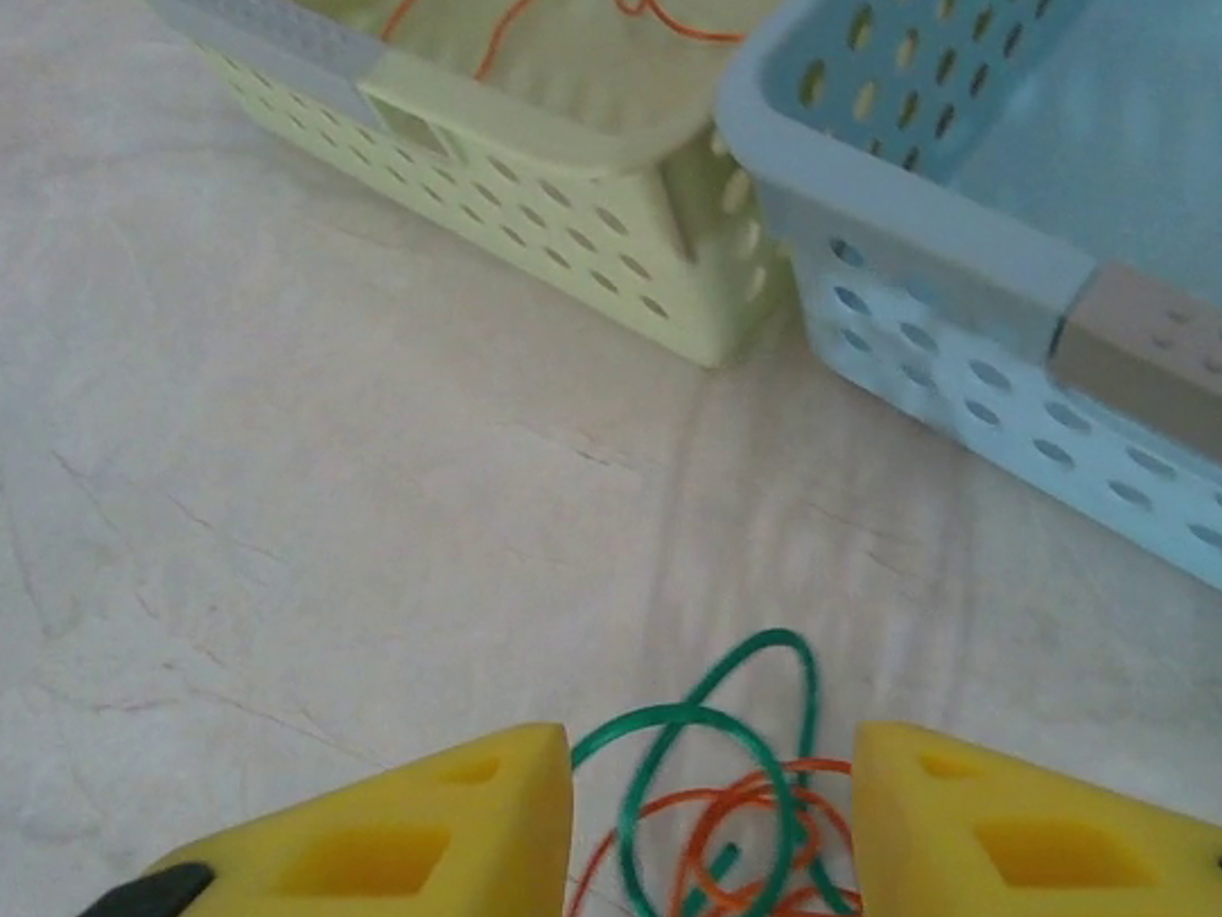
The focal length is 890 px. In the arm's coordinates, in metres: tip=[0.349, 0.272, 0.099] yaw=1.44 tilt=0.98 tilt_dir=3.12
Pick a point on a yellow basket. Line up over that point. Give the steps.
Yellow basket: pixel (583, 166)
Going straight down, the gripper lands at: (779, 837)
Gap right in the picture ≈ -0.018 m
Gap up in the picture ≈ 0.087 m
Picture right, in the arm's axes = (cos(yaw), sin(yaw)) = (cos(1.44), sin(1.44)) = (0.130, 0.991)
Picture up, in the arm's axes = (-sin(yaw), cos(yaw)) = (-0.991, 0.130)
Move = gap right × picture right + gap up × picture up = -0.018 × (0.130, 0.991) + 0.087 × (-0.991, 0.130) = (-0.089, -0.007) m
Goal = tip + move = (0.349, 0.272) + (-0.089, -0.007) = (0.260, 0.265) m
Distance to move = √((-0.089)² + (-0.007)²) = 0.089 m
Lined up before moving (within 0.02 m)? 0.089 ≥ 0.02, so no
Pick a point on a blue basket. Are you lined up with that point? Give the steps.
Blue basket: pixel (994, 283)
Going straight down, the gripper lands at: (779, 837)
Gap right in the picture ≈ 0.038 m
Gap up in the picture ≈ 0.057 m
Picture right, in the arm's axes = (cos(yaw), sin(yaw)) = (cos(1.44), sin(1.44)) = (0.130, 0.991)
Picture up, in the arm's axes = (-sin(yaw), cos(yaw)) = (-0.991, 0.130)
Move = gap right × picture right + gap up × picture up = 0.038 × (0.130, 0.991) + 0.057 × (-0.991, 0.130) = (-0.052, 0.045) m
Goal = tip + move = (0.349, 0.272) + (-0.052, 0.045) = (0.297, 0.317) m
Distance to move = √((-0.052)² + 0.045²) = 0.069 m
Lined up (within 0.02 m)? 0.069 ≥ 0.02, so no
